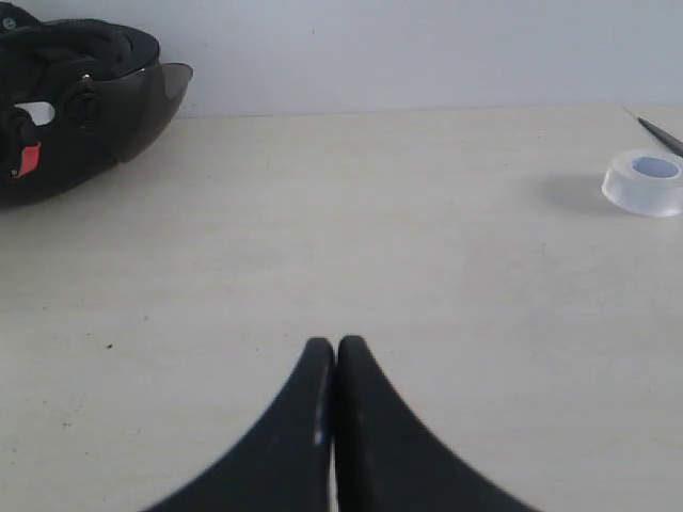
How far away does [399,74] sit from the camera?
0.634m

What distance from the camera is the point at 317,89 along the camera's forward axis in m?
0.647

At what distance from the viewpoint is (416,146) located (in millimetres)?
588

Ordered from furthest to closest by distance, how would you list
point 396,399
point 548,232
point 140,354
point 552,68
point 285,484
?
1. point 552,68
2. point 548,232
3. point 140,354
4. point 396,399
5. point 285,484

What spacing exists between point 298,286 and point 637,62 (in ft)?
1.649

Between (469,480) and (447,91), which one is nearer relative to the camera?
(469,480)

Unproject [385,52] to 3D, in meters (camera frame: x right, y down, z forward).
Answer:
(0.054, -0.215, 0.617)

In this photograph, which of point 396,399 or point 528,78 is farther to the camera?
point 528,78

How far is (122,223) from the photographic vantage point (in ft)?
1.586

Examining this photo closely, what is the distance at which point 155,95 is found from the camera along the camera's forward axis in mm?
505

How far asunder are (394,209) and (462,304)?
0.135m

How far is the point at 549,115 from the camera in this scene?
0.641 m

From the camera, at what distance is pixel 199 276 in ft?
1.361

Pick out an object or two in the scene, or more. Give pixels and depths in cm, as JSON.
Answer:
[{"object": "pale table", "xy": [428, 213], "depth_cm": 47.4}, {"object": "helmet", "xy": [74, 106], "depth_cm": 43.3}, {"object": "thin dark rod", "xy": [661, 133], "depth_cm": 58.4}]

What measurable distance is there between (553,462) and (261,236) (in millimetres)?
280

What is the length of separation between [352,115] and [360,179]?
0.540 feet

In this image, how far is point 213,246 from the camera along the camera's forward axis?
44.8cm

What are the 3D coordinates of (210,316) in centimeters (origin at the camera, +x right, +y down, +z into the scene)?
(-9.3, 5.7, 37.8)
